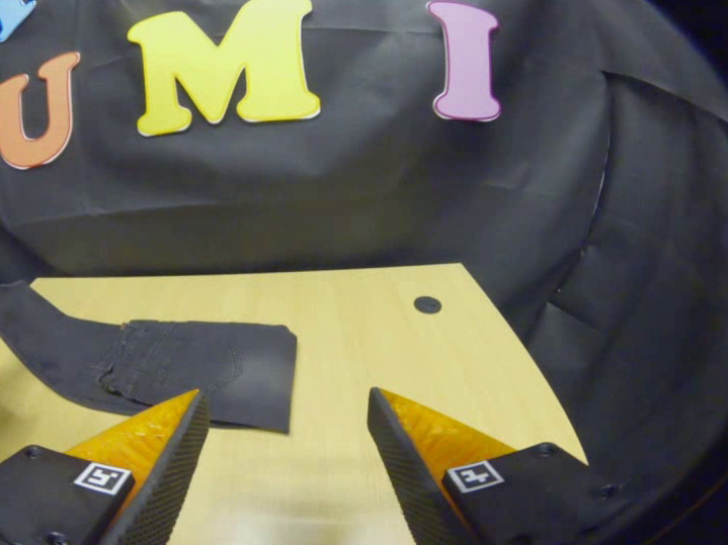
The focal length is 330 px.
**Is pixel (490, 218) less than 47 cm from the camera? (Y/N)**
N

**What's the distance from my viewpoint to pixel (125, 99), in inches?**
15.6 in

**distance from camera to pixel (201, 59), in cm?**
39.9 cm

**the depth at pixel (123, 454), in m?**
0.068 m

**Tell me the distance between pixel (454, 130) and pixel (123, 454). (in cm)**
70.0 cm

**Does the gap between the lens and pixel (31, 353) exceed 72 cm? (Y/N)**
N

